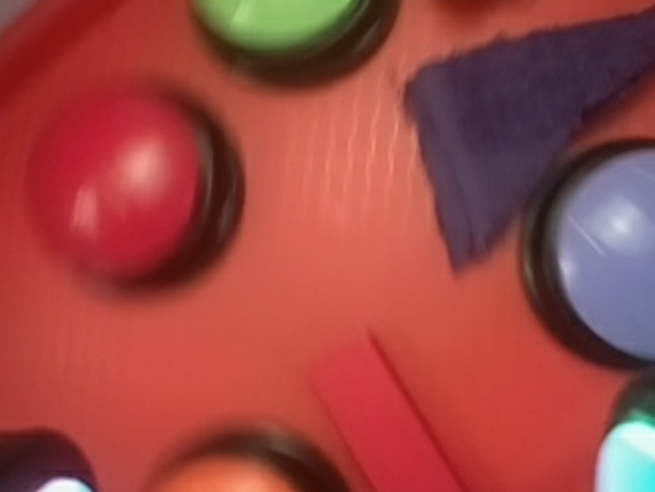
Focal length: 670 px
The camera is separated from the surface at [157, 137] by 258 millimeters.
distance from the surface at [49, 69] to the surface at [525, 304] is roughly 233 millimeters
The camera depth at the surface at [457, 65] is 252 millimeters.
From the lens, the surface at [360, 1] is about 250 millimeters away.
When the surface at [525, 304] and the surface at [49, 69] are compared by camera distance, the farther is the surface at [49, 69].
